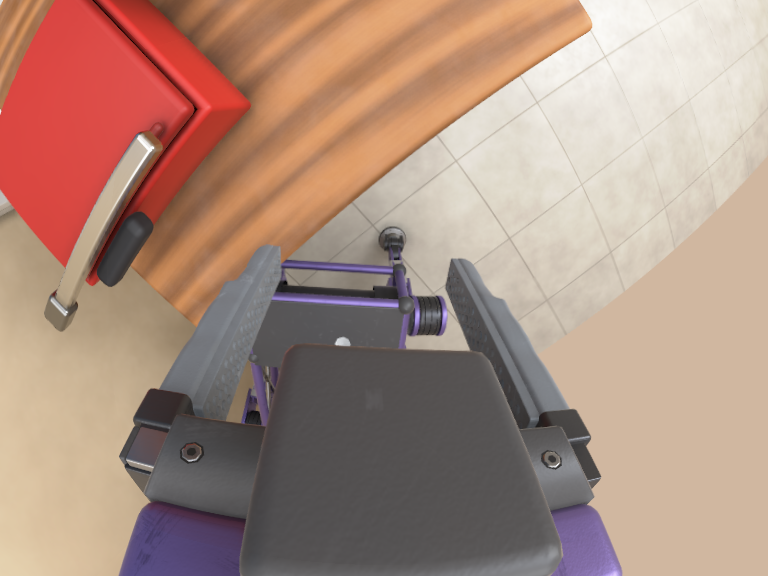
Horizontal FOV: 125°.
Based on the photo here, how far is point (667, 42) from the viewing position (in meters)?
0.81

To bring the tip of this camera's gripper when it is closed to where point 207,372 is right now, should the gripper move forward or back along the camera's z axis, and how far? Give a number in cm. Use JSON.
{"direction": "back", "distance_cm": 8.5}

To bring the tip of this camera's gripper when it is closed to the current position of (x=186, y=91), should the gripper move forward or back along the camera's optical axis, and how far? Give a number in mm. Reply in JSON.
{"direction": "forward", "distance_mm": 25}

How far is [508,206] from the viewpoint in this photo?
115.4cm

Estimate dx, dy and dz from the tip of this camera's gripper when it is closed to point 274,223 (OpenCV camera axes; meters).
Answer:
(-0.104, -0.057, 0.181)

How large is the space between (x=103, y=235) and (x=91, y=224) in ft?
0.04

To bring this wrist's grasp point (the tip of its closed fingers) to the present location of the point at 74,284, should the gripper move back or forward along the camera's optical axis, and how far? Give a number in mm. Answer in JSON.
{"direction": "forward", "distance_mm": 22}

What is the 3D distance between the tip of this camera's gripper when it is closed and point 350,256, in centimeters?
106.4

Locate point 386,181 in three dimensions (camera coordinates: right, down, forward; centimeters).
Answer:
(0.8, -34.2, 109.8)

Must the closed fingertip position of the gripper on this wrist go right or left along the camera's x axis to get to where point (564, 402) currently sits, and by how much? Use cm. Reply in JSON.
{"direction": "right", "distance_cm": 5.9}

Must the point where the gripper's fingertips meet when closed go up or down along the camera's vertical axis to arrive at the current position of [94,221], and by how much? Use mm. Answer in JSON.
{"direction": "up", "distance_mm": 33}

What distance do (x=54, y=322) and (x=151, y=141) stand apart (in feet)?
0.61

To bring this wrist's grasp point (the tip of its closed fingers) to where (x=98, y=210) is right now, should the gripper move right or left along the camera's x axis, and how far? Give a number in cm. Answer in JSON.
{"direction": "left", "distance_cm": 17.0}

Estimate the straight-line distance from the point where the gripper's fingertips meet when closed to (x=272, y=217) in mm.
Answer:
216

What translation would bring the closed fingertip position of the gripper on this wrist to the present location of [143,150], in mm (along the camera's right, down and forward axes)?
(-124, -66, -14)

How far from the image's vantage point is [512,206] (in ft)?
3.79

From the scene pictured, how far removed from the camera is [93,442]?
619 millimetres

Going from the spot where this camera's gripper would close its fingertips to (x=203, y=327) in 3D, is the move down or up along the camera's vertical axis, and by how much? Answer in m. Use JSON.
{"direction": "down", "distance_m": 0.022}

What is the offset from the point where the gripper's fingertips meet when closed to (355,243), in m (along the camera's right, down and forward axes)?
(-0.089, -0.142, 1.031)
